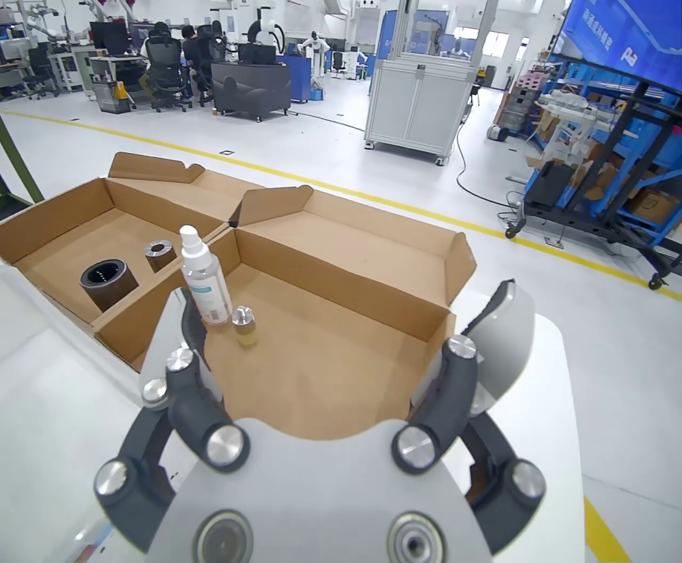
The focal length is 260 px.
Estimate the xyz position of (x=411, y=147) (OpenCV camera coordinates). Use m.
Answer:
(0.926, -1.431, 2.874)

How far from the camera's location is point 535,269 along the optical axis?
1.476 metres

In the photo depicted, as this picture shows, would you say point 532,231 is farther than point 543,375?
Yes

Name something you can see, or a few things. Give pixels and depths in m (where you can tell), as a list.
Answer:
- clear spray bottle (203, 280)
- small capped bottle (245, 327): 0.300 m
- dark ring-shaped cylinder (108, 284)
- silver metal cylinder (159, 256): 0.352 m

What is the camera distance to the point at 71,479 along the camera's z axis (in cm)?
21.0

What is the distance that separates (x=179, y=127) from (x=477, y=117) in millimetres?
5331

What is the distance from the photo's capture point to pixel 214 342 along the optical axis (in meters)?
0.321

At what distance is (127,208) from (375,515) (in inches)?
24.81

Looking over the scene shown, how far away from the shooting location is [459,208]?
6.533 feet

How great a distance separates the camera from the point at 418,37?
2.451 meters

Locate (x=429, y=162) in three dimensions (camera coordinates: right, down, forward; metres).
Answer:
(1.101, -1.221, 2.786)

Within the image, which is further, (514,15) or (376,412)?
(514,15)

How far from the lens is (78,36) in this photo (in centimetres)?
353.4

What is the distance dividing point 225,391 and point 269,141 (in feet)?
10.272

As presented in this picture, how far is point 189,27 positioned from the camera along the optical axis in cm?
347.5

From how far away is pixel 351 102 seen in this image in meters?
5.445

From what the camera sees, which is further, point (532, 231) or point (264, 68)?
point (264, 68)

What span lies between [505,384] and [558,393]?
339mm
